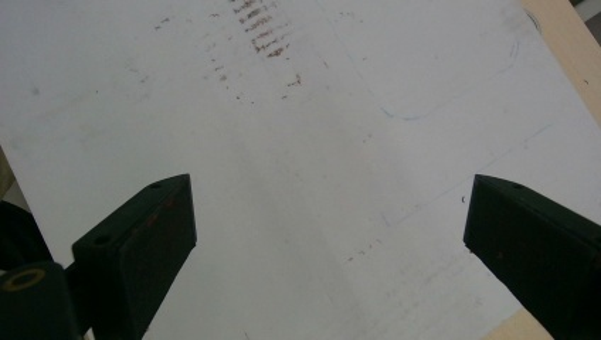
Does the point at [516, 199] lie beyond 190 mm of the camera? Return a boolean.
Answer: false
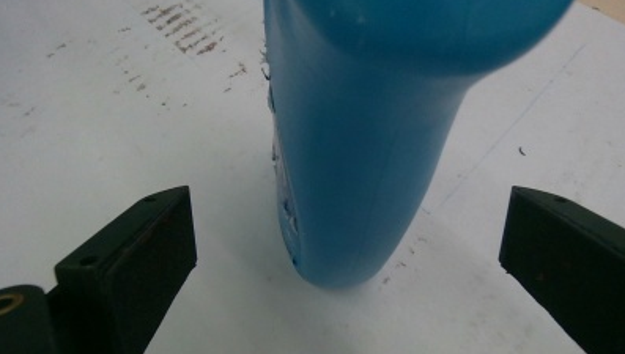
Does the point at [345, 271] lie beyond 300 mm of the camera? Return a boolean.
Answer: false
